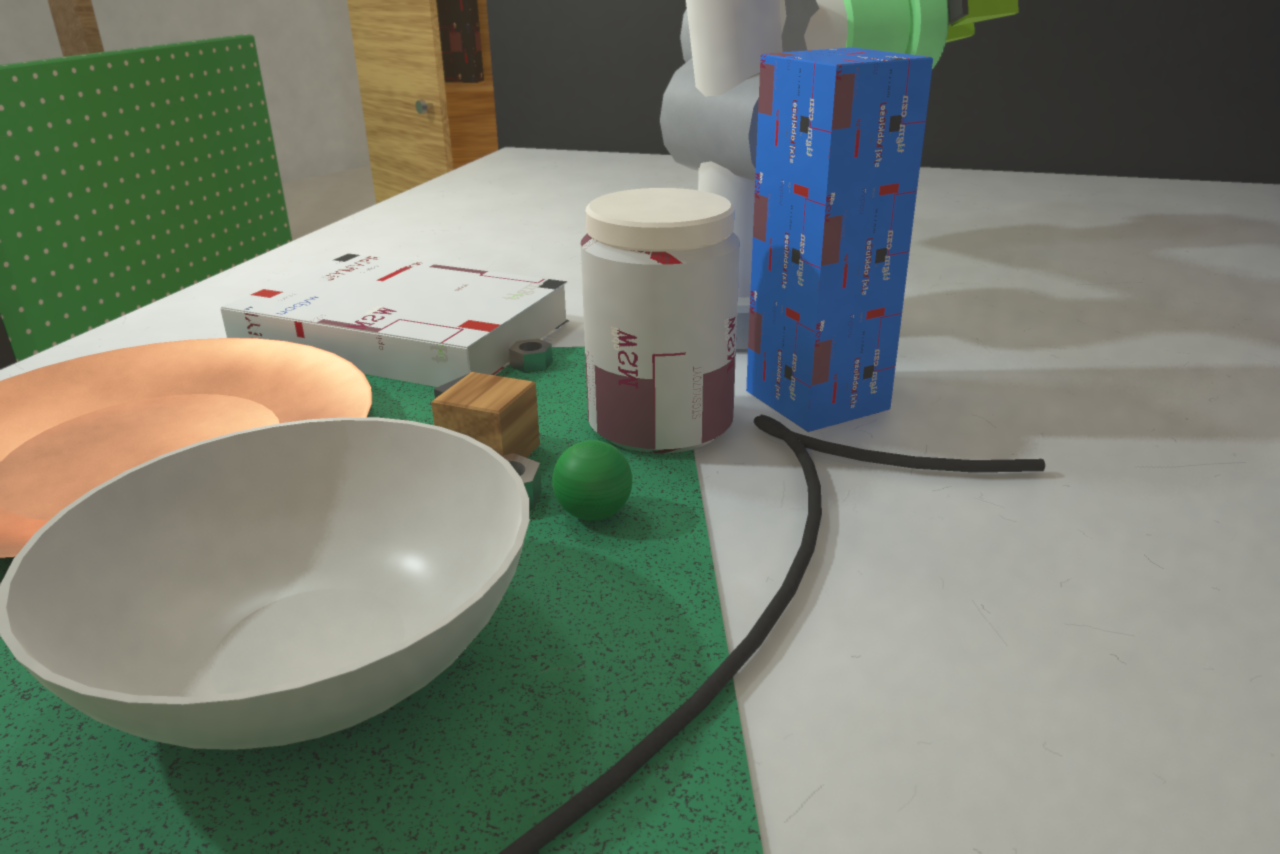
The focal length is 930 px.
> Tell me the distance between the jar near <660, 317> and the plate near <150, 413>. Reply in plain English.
Straight-line distance, the jar near <660, 317> to the plate near <150, 413>: 32.8 cm.
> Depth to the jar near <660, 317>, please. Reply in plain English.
Measured from the camera, the jar near <660, 317> is 48.5 cm away.
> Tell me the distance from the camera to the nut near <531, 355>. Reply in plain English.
The nut near <531, 355> appears at a camera distance of 62.7 cm.
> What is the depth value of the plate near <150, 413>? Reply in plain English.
The camera sees the plate near <150, 413> at a depth of 57.4 cm.
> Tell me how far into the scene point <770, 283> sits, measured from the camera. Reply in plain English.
In camera coordinates, point <770, 283> has a depth of 55.3 cm.
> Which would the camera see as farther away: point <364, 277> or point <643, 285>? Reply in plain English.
Of point <364, 277> and point <643, 285>, the one sitting further away is point <364, 277>.
